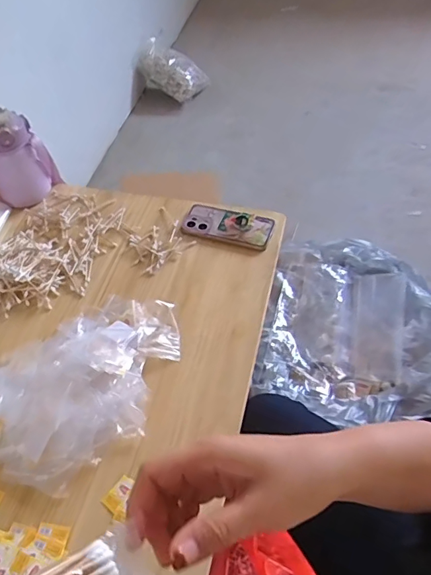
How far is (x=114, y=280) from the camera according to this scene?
796mm

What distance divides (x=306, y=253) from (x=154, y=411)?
829 millimetres

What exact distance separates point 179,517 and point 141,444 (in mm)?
298

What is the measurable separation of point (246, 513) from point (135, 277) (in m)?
0.571

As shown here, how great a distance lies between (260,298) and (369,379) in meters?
0.546

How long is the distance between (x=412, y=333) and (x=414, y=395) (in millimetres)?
185

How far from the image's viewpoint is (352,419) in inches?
41.97

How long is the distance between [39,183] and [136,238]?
0.793ft

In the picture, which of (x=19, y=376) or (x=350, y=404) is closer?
(x=19, y=376)

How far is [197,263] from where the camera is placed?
82.6 cm

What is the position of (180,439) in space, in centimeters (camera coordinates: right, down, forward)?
(-4.8, 20.2, 62.0)

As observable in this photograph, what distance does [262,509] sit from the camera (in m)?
0.275

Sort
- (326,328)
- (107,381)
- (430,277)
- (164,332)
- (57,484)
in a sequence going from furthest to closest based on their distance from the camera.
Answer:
(430,277)
(326,328)
(164,332)
(107,381)
(57,484)

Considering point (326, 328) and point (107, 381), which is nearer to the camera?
point (107, 381)

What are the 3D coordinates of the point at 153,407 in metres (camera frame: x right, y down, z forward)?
(-0.086, 0.165, 0.642)

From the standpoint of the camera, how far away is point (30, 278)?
773mm

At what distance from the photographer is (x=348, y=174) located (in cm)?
178.2

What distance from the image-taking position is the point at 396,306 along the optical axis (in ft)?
4.174

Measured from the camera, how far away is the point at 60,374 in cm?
63.7

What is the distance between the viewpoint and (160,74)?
215.1cm

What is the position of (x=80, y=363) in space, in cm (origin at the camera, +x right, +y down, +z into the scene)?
(-18.8, 10.6, 64.1)

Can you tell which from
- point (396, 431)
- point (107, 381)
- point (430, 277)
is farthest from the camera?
point (430, 277)

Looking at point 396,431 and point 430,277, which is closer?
point 396,431
